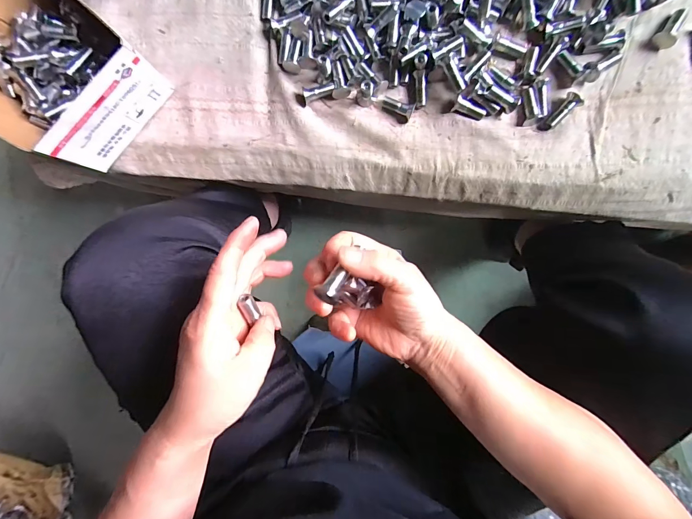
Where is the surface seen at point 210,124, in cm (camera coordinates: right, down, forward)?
(-15.2, -15.2, 36.9)

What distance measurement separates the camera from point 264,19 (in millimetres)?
364

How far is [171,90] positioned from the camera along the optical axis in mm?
370

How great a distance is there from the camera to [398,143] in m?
0.352

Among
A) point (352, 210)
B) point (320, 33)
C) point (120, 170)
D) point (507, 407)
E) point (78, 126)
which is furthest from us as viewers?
point (352, 210)

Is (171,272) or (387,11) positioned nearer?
(171,272)

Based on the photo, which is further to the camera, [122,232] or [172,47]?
[172,47]

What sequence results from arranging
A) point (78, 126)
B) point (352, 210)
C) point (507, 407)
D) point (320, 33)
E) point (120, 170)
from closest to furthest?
1. point (507, 407)
2. point (78, 126)
3. point (320, 33)
4. point (120, 170)
5. point (352, 210)

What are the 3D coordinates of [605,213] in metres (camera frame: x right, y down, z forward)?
(0.297, -0.053, 0.376)

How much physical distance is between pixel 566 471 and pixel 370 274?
0.190 meters

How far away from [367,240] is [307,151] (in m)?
0.149

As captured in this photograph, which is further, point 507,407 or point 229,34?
point 229,34

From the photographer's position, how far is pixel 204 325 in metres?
0.205

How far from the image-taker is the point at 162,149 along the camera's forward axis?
373 millimetres

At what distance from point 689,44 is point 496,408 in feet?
1.388

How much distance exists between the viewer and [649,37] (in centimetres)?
33.5

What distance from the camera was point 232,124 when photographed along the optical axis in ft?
1.216

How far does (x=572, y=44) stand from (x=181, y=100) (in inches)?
16.62

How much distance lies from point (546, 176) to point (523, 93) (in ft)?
0.295

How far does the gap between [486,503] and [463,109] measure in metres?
0.403

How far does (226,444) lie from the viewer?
31.3 cm

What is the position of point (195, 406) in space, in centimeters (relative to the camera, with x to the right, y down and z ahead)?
(-9.4, 9.2, 20.6)

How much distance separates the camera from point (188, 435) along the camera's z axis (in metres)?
0.207
